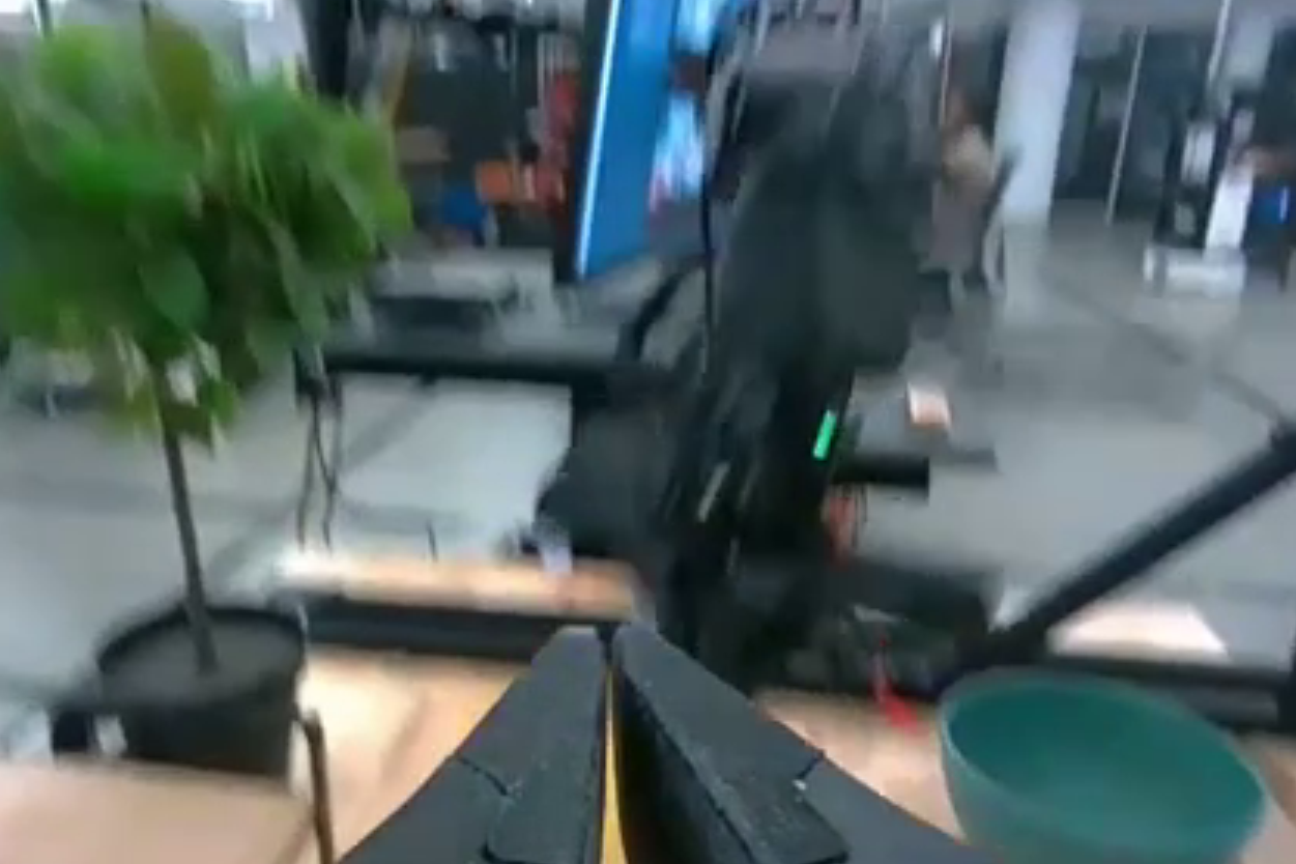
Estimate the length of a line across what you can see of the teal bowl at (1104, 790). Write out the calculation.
Physical size ≈ 15.5 cm
Edges: (946, 775), (1257, 775)
Size in the image = 1257 − 946 = 311 px
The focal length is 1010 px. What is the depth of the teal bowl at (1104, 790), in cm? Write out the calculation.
Distance = focal length × physical size / size in the image = 1010 × 15.5 / 311 = 50.3 cm
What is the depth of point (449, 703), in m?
0.705
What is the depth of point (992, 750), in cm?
56.8
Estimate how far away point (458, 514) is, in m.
3.244
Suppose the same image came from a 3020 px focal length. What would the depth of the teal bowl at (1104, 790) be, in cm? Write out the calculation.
Distance = focal length × physical size / size in the image = 3020 × 15.5 / 311 = 150.5 cm
